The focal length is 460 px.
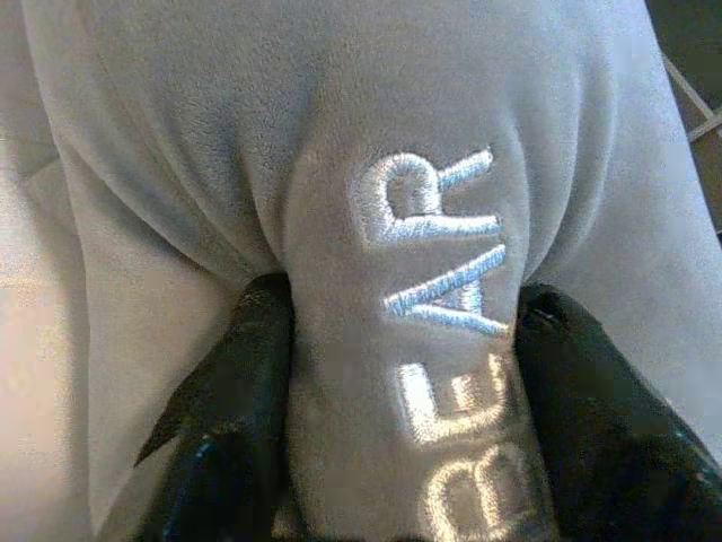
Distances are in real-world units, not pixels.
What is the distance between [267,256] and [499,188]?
0.045 metres

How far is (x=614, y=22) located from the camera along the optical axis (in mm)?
94

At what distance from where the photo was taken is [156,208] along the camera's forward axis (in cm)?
9.2

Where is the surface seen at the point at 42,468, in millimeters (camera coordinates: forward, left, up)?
(100, 69, -42)

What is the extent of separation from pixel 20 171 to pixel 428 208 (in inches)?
5.10

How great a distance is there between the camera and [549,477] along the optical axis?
0.074m

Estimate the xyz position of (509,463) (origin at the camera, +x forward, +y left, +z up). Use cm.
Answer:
(7.3, -2.2, -3.0)

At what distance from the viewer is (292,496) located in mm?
77

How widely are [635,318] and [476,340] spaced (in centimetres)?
5.8

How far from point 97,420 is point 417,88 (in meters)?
0.093

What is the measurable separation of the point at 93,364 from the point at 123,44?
0.065m

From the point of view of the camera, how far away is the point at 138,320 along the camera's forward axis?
0.100 metres

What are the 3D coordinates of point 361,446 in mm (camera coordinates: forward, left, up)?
(72, 1, -27)

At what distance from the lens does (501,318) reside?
78mm

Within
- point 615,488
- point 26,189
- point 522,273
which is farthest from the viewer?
point 26,189

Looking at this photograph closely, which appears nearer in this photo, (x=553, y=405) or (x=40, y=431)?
(x=553, y=405)

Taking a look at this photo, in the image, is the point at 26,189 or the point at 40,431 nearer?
the point at 40,431

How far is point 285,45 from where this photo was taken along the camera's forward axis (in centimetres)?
7.1

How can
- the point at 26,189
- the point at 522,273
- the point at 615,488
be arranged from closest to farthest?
the point at 615,488
the point at 522,273
the point at 26,189

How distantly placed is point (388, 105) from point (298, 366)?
4.5cm

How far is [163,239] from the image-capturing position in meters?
0.101

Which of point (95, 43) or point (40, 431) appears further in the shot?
point (40, 431)

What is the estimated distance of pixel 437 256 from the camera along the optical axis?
0.073 m
